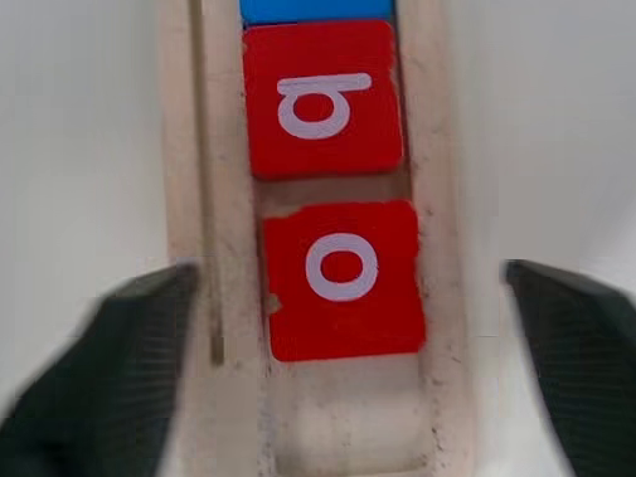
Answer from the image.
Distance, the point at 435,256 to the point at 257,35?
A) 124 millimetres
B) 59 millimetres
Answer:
B
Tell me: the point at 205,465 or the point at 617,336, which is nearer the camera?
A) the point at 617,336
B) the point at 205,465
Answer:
A
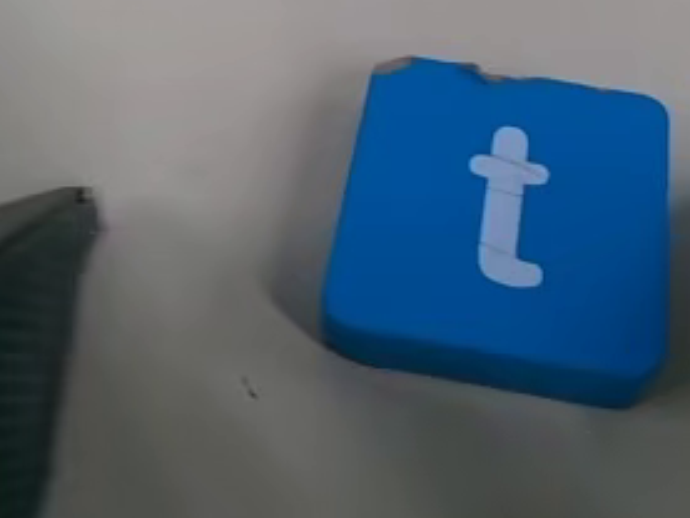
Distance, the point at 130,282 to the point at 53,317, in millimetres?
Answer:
21 millimetres
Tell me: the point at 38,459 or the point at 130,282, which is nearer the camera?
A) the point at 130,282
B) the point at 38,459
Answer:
B
